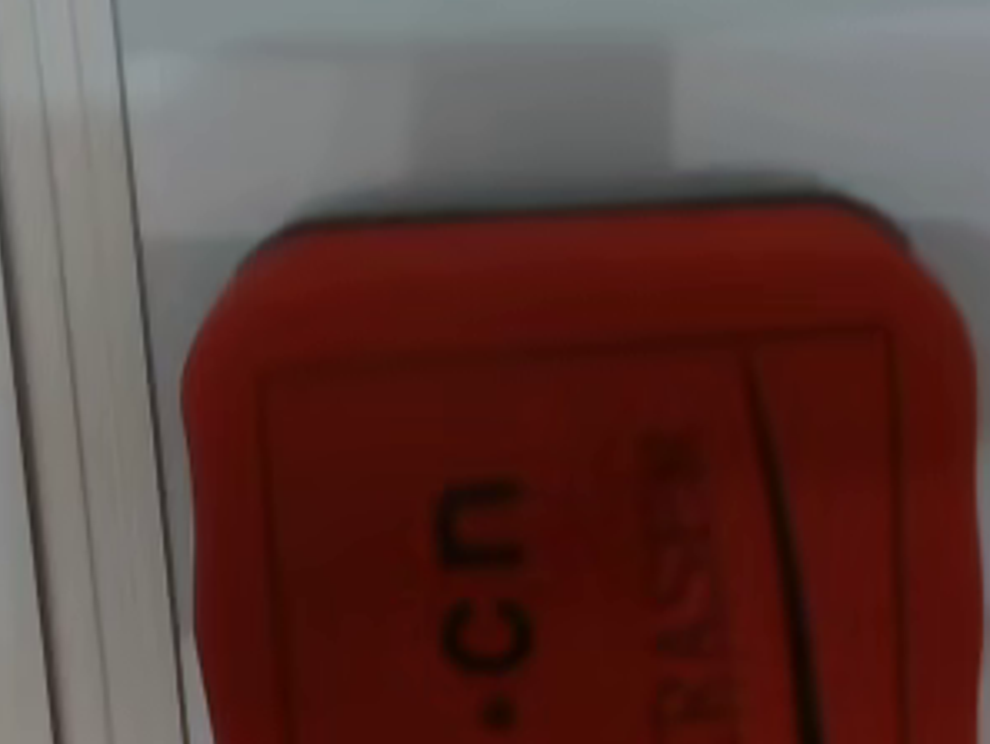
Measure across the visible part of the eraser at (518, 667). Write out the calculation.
True size ≈ 5.6 cm
Edges: (205, 672), (981, 660)
Apparent size = √((981 − 205)² + (672 − 660)²) = 776 px
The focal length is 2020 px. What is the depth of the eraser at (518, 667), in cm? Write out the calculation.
Depth = focal length × true size ÷ apparent size = 2020 × 5.6 ÷ 776 = 14.6 cm
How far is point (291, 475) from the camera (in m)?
0.144
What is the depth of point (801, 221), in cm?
14.7
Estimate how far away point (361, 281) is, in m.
0.144
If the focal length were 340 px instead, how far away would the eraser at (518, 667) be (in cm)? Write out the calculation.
Depth = focal length × true size ÷ apparent size = 340 × 5.6 ÷ 776 = 2.5 cm
